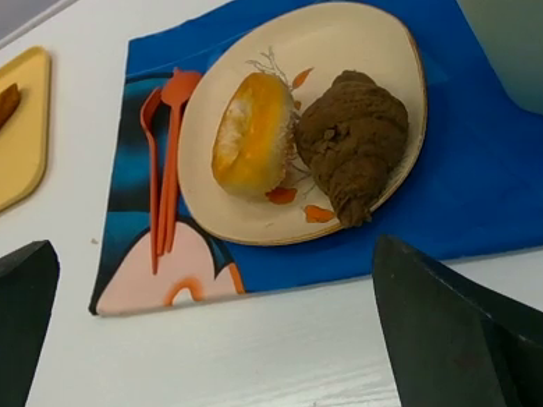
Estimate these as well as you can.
The straight-line distance between the gripper tips and the plate located at x=315, y=42 is 0.317 metres.
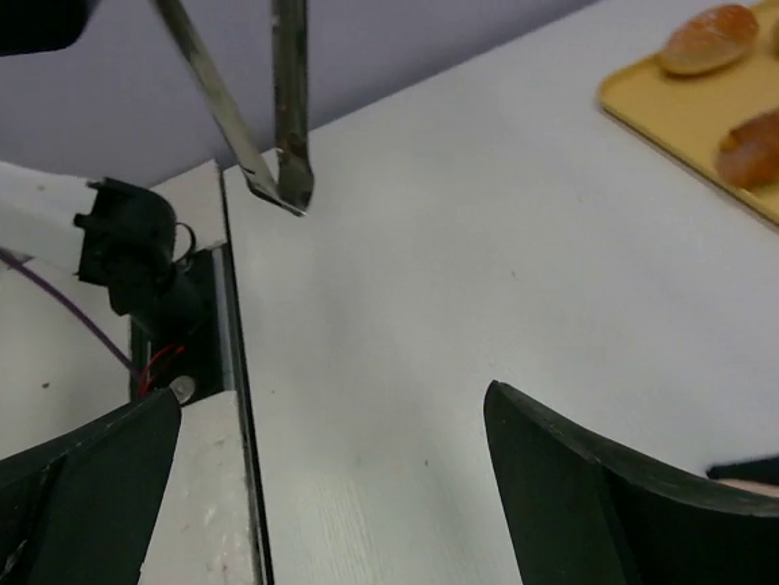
The straight-line distance between the gripper tips and the bread located at x=747, y=161 is 0.419 metres.
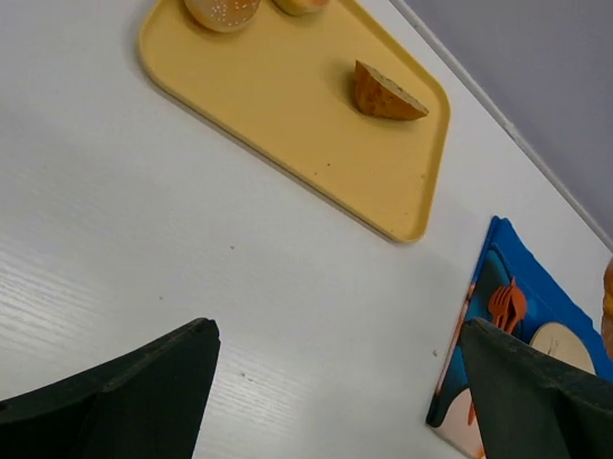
The straight-line distance between the gripper tips and the yellow tray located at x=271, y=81 is 0.309 metres.
